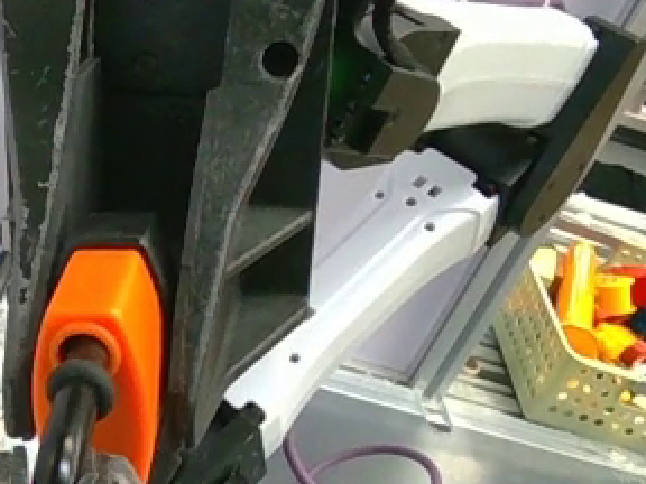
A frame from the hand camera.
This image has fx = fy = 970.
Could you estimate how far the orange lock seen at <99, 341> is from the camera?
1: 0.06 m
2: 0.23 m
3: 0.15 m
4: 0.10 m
3
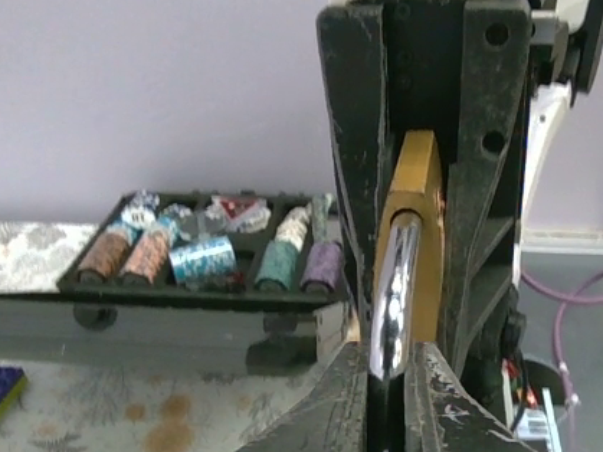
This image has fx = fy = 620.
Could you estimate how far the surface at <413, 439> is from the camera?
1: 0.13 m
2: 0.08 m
2
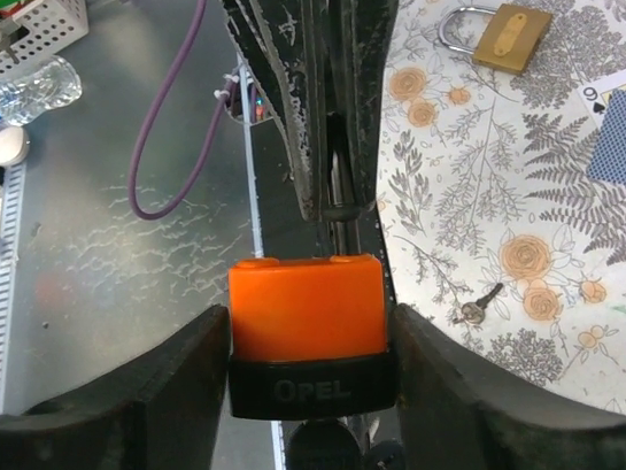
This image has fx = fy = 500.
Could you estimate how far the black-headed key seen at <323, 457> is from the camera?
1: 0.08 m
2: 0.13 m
2
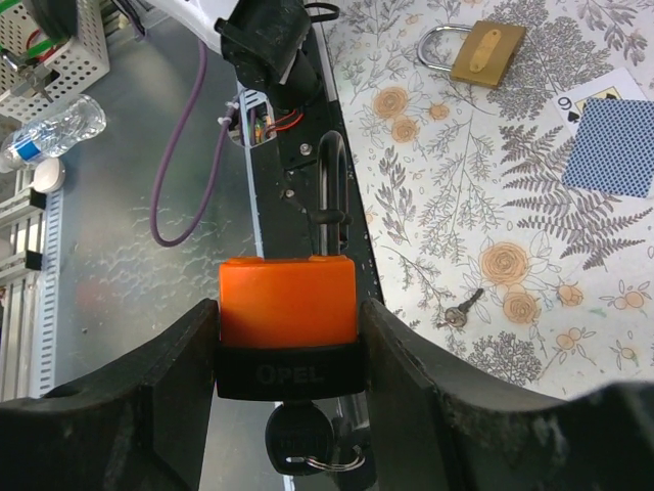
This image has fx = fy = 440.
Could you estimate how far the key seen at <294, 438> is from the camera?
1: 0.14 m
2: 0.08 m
1
